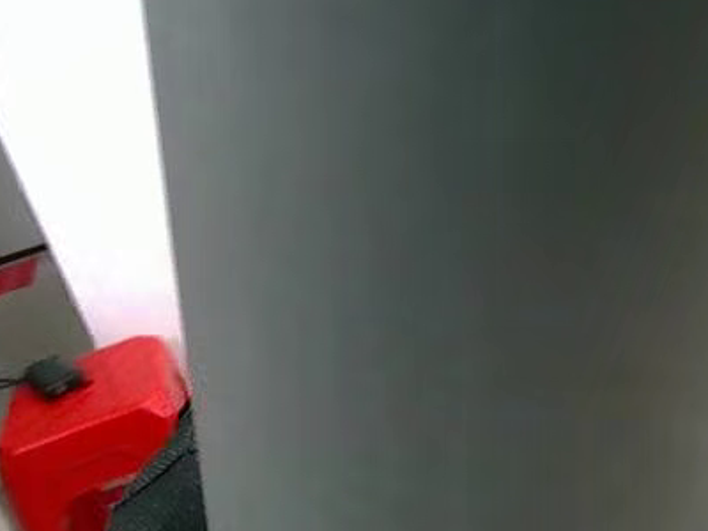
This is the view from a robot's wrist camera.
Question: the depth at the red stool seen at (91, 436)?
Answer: The red stool seen at (91, 436) appears at a camera distance of 924 mm.

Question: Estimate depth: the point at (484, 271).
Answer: The depth at the point at (484, 271) is 44 mm.

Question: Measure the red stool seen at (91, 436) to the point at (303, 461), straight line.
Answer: The actual distance between the red stool seen at (91, 436) and the point at (303, 461) is close to 956 mm.

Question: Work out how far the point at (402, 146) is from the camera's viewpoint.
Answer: Looking through the camera, the point at (402, 146) is about 43 mm away.

